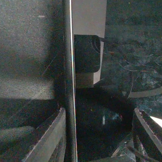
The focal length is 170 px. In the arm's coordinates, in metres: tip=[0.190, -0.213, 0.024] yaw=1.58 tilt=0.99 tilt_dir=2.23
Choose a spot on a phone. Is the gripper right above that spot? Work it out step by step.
Phone: pixel (131, 45)
Where the gripper would land: (99, 119)
Error right in the picture ≈ 0.013 m
Error up in the picture ≈ 0.044 m
Picture right, in the arm's axes = (cos(yaw), sin(yaw)) = (cos(1.58), sin(1.58)) = (-0.009, 1.000)
Picture up, in the arm's axes = (-sin(yaw), cos(yaw)) = (-1.000, -0.009)
Move = error right × picture right + error up × picture up = 0.013 × (-0.009, 1.000) + 0.044 × (-1.000, -0.009) = (-0.044, 0.013) m
Target = tip + move = (0.190, -0.213) + (-0.044, 0.013) = (0.146, -0.200) m
Length of the move = √((-0.044)² + 0.013²) = 0.046 m
Lined up (within 0.02 m)? 0.046 ≥ 0.02, so no
